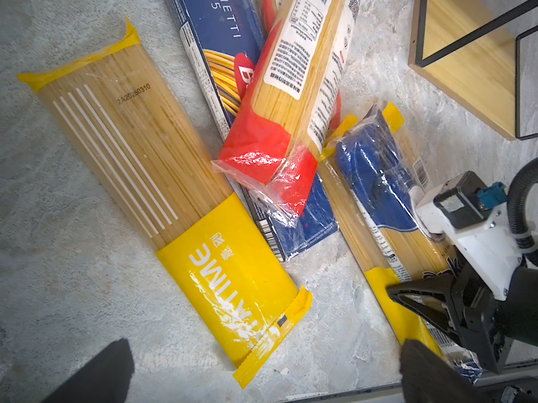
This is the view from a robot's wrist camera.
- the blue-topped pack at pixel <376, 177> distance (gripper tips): 0.19 m
